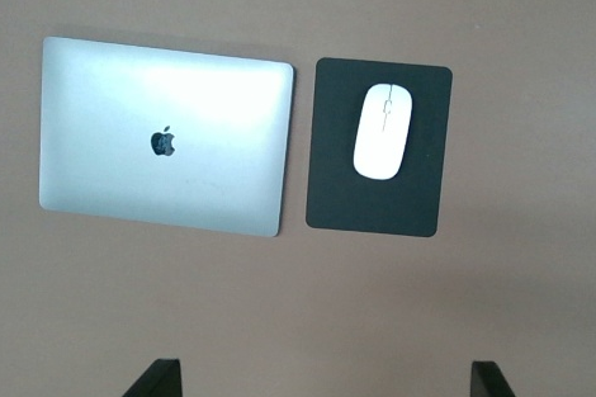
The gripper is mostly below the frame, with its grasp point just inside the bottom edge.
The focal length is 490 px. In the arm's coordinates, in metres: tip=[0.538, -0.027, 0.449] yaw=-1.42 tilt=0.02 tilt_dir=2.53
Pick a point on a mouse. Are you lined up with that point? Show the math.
Mouse: at (382, 131)
Going straight down, the gripper lands at: (354, 212)
Error right in the picture ≈ 0.035 m
Error up in the picture ≈ 0.100 m
Picture right, in the arm's axes = (cos(yaw), sin(yaw)) = (cos(-1.42), sin(-1.42)) = (0.150, -0.989)
Picture up, in the arm's axes = (-sin(yaw), cos(yaw)) = (0.989, 0.150)
Move = error right × picture right + error up × picture up = 0.035 × (0.150, -0.989) + 0.100 × (0.989, 0.150) = (0.104, -0.020) m
New position = tip + move = (0.538, -0.027) + (0.104, -0.020) = (0.642, -0.047) m
Distance to move = √(0.104² + (-0.020)²) = 0.106 m
Lined up (within 0.02 m)? 0.106 ≥ 0.02, so no
